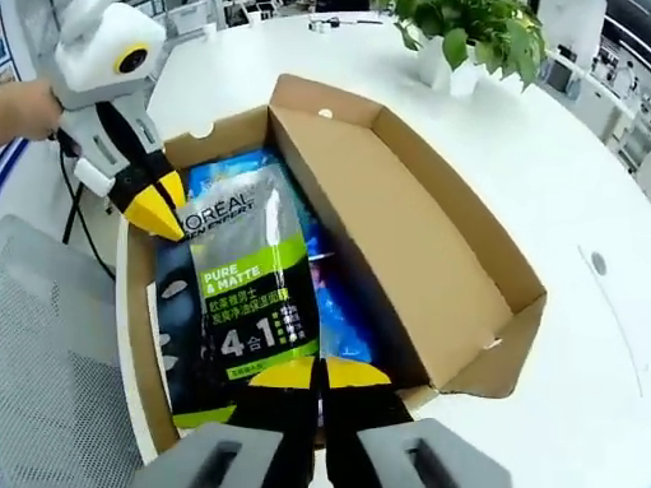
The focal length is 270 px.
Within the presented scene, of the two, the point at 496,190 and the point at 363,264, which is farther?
the point at 496,190

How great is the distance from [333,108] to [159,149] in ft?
0.68

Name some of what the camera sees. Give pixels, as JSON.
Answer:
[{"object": "green potted plant", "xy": [465, 9]}, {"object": "grey mesh chair seat", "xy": [38, 372]}, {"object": "round white table", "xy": [599, 194]}]

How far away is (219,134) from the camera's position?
0.25 meters

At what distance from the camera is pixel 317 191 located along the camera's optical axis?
0.637ft

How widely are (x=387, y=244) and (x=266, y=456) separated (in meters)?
0.15

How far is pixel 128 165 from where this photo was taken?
0.465 feet

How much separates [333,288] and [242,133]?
19.5 cm

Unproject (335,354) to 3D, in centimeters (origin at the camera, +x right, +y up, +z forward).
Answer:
(0.7, -7.0, 16.0)

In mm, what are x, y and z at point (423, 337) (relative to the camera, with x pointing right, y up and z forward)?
(53, -50, 132)

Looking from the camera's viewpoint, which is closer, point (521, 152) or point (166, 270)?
point (166, 270)

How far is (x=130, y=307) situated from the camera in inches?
5.54

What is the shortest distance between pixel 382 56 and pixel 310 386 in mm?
770

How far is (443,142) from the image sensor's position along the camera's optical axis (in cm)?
36.2

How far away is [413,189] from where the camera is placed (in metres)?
0.27

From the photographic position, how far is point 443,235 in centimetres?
23.0

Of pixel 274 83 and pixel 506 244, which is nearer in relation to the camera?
pixel 506 244

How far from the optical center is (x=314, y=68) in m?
0.53
